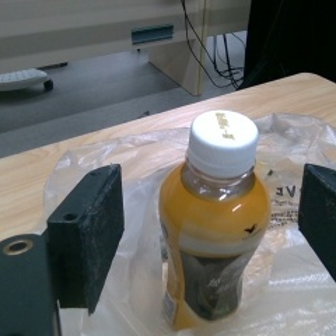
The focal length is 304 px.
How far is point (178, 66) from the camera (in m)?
1.757
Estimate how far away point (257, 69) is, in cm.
142.0
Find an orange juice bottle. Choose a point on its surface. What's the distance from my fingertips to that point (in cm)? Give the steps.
Where the fingertips would meet: pixel (207, 185), depth ≈ 11.2 cm
Orange juice bottle: pixel (215, 224), depth ≈ 13.8 cm
Forward = object depth - fingertip depth = 13.8 - 11.2 = 2.6 cm
Right of the fingertips ≈ 0.6 cm
Down from the fingertips ≈ 1.9 cm
Straight-line distance = √(forward² + right² + down²) = √(2.6² + 0.6² + 1.9²) = 3.3 cm
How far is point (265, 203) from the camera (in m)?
0.146
